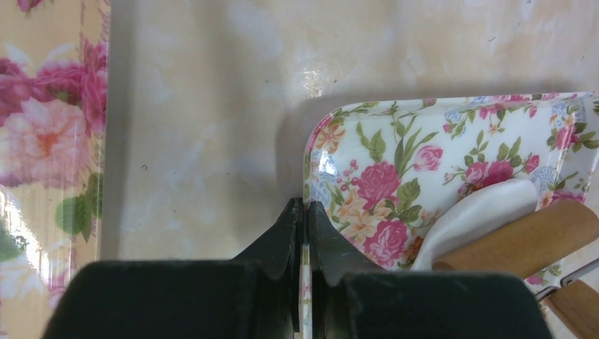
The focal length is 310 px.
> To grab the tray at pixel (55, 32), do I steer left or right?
left
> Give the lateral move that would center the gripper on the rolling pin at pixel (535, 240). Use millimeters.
right: 133
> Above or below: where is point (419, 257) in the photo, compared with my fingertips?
below
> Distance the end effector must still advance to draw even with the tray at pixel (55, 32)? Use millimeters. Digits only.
16
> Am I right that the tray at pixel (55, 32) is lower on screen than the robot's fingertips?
no
